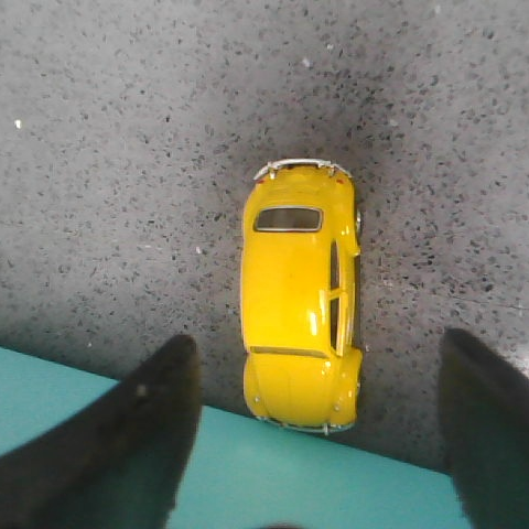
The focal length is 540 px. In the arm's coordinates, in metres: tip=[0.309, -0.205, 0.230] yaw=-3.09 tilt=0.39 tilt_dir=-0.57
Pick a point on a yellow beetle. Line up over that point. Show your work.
Yellow beetle: pixel (302, 215)
Going straight down, the gripper lands at: (394, 288)
Error right in the picture ~ -0.031 m
Error up in the picture ~ 0.031 m
Picture right, in the arm's axes = (cos(yaw), sin(yaw)) = (cos(-3.09), sin(-3.09)) = (-0.999, -0.052)
Picture up, in the arm's axes = (-sin(yaw), cos(yaw)) = (0.052, -0.999)
Move = error right * picture right + error up * picture up = -0.031 * (-0.999, -0.052) + 0.031 * (0.052, -0.999) = (0.033, -0.029) m
New position = tip + move = (0.309, -0.205) + (0.033, -0.029) = (0.342, -0.234) m
Distance to move = sqrt(0.033**2 + (-0.029)**2) = 0.044 m
Lined up before the move (within 0.02 m)? 0.044 >= 0.02, so no
